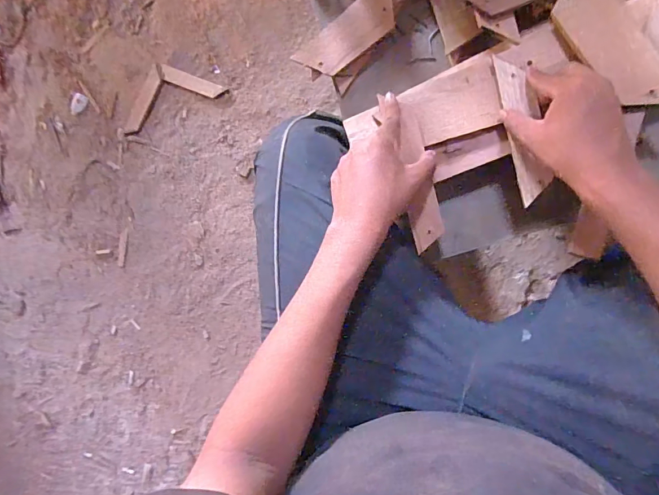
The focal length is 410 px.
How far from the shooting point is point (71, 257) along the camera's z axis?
1.064 metres

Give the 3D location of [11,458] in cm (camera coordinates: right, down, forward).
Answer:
(-92.9, 61.5, 119.8)

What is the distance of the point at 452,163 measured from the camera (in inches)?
18.58

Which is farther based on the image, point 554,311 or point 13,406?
point 13,406

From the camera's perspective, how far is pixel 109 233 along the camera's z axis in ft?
3.495

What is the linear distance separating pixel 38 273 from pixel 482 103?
44.91 inches

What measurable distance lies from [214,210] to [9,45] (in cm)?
71.6

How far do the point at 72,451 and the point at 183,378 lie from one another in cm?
42.5

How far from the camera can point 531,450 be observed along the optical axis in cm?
29.9

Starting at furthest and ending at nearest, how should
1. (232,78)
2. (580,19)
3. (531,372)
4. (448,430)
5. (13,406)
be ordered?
(13,406)
(232,78)
(580,19)
(531,372)
(448,430)

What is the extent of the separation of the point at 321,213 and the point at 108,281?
2.744 feet

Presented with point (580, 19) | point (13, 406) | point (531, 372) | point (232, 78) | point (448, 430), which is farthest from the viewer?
point (13, 406)

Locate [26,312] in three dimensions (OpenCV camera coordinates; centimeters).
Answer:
(-81.3, 17.4, 110.1)

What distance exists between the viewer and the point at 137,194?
1.051 m

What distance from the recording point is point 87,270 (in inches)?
42.20

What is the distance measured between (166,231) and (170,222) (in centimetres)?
2.5

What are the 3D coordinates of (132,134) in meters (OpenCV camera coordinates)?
(-0.504, -0.290, 1.049)

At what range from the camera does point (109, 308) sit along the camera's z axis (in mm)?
1064

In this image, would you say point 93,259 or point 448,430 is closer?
point 448,430

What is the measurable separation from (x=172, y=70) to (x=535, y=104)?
899 mm

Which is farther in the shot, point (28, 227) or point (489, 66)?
point (28, 227)

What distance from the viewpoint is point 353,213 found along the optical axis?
395 mm

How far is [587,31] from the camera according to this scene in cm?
42.9
